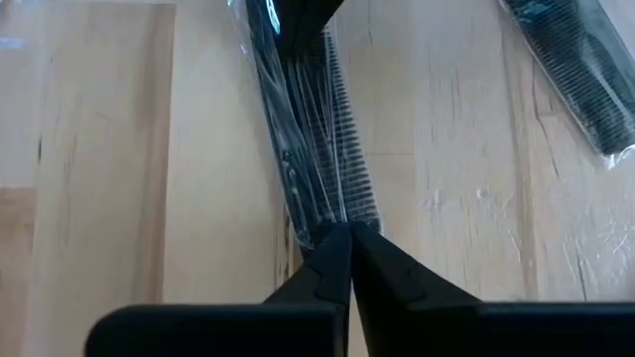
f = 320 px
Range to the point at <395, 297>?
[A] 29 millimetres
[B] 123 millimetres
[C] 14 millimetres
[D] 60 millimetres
[D] 60 millimetres
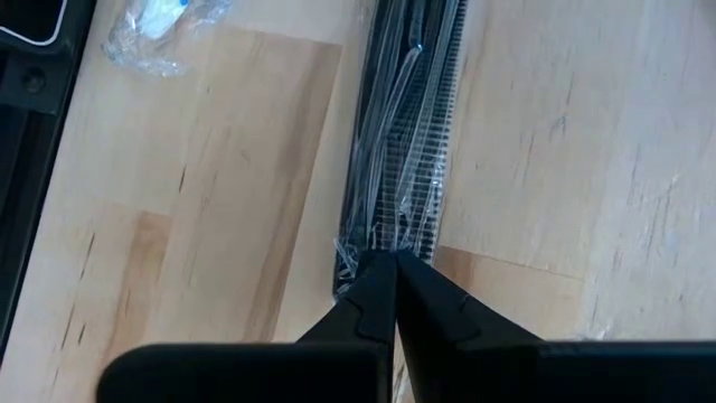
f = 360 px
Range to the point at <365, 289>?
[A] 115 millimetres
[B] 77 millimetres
[B] 77 millimetres
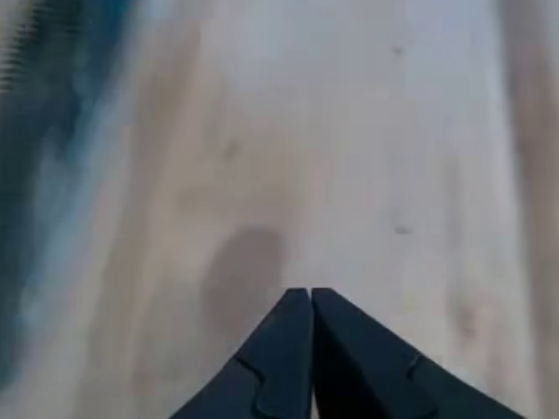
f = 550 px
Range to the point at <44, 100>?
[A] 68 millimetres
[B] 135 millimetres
[B] 135 millimetres
